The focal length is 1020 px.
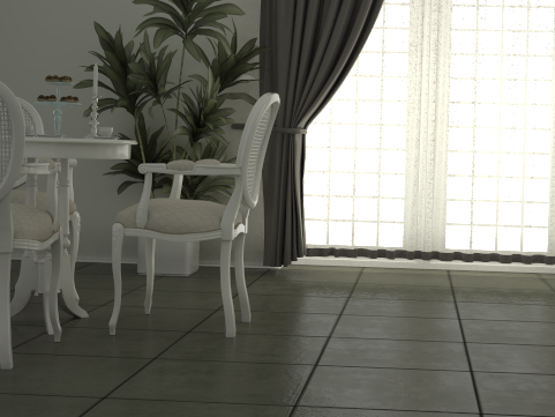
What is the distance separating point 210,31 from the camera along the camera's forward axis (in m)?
6.31

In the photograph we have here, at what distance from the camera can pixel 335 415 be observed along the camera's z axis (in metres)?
3.16

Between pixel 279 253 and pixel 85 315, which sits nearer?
pixel 85 315

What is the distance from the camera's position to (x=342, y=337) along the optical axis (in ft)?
14.6

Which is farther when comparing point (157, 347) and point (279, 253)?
point (279, 253)

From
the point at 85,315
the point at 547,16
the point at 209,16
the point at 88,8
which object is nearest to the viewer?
the point at 85,315

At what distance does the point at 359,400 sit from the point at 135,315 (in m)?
1.85

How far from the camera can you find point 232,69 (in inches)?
256

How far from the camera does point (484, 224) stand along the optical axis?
22.0 feet

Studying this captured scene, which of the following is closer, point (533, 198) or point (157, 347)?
point (157, 347)

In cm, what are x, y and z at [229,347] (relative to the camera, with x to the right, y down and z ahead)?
(-19, 56, 421)

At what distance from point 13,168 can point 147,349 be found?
94 centimetres

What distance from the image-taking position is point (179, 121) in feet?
23.0

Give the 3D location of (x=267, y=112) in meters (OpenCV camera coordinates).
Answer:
(-0.05, -0.43, 4.57)

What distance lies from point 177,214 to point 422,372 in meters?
1.29

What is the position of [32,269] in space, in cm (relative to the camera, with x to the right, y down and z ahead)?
(-108, 27, 466)

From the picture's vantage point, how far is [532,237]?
6620 millimetres

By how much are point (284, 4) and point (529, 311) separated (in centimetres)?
263

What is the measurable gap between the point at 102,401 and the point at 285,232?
3.43 m

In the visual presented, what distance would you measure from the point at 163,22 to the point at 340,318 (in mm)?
2325

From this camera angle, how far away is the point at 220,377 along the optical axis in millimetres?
3670

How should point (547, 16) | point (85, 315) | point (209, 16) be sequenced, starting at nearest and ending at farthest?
1. point (85, 315)
2. point (209, 16)
3. point (547, 16)

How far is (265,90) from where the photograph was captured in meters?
6.73
